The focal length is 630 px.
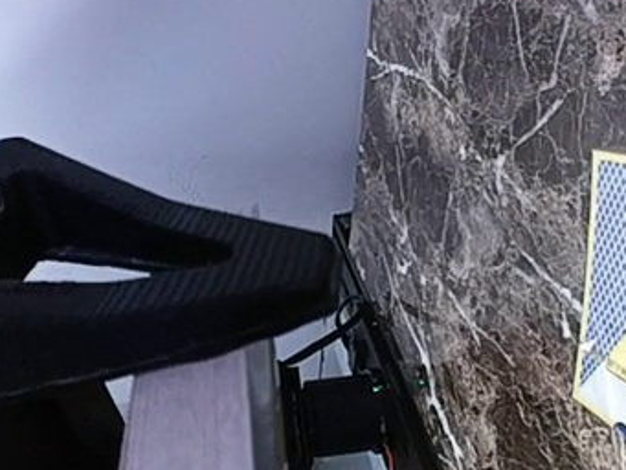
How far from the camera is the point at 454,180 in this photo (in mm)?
351

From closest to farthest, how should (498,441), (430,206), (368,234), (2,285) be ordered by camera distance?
(2,285) → (498,441) → (430,206) → (368,234)

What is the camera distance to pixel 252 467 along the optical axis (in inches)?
2.55

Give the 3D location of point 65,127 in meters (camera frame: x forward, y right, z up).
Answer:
(0.510, -0.215, 0.091)

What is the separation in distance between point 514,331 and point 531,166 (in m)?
0.081

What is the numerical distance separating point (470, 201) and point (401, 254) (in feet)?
0.406

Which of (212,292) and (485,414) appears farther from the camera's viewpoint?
(485,414)

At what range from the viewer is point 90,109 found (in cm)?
50.7

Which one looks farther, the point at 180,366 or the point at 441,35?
the point at 441,35

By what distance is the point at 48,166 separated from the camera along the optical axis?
11.3cm

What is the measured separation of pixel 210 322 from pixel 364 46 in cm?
47.9

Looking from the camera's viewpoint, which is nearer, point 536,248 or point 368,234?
point 536,248

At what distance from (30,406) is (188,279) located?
0.067 metres

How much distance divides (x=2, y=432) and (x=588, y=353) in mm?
181

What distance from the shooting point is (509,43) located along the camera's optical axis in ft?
0.900

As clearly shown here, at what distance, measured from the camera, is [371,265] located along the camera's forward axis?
0.524 meters

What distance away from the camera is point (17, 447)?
0.390 ft

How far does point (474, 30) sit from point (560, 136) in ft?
0.304

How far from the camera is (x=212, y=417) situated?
73 millimetres

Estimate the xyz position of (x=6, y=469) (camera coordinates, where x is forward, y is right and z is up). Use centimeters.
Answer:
(11.4, -6.3, -4.9)

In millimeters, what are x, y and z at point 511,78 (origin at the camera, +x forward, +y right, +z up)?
(277, 93, 72)

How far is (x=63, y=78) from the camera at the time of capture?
1.597ft

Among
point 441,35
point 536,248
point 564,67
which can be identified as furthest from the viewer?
point 441,35
